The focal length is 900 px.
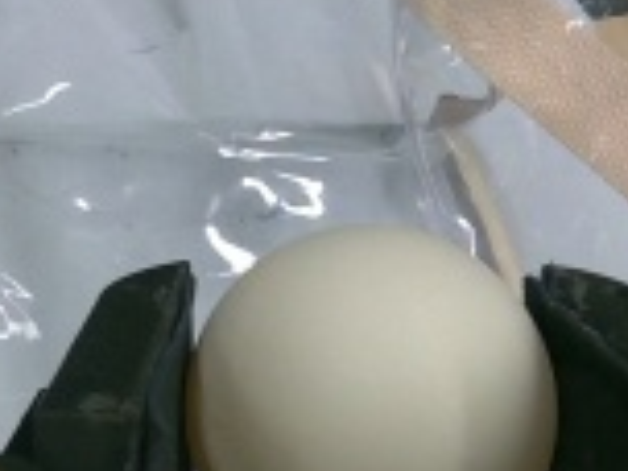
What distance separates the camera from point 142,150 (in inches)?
13.02

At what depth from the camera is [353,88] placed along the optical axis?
37.4 cm

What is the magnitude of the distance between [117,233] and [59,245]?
0.020m

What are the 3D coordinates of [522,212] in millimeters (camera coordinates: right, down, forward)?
(85, -9, 369)

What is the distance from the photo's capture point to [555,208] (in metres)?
0.375

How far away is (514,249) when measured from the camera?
35.9 cm

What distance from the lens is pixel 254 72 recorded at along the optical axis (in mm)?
364

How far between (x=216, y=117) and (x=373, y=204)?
0.227 feet

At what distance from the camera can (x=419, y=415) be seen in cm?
8.0

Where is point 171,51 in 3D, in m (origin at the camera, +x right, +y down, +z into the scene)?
(-0.056, -0.072, 0.355)

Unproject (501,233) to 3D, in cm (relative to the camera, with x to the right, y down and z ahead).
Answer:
(7.5, 0.0, 36.1)

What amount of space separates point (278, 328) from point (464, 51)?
0.533 feet

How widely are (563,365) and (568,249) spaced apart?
0.289 metres

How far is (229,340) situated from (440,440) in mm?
23

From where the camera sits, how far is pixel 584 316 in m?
0.087

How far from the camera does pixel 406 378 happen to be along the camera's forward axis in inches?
3.18

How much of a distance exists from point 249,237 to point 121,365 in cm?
25.0

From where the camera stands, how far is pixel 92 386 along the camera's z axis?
73 millimetres
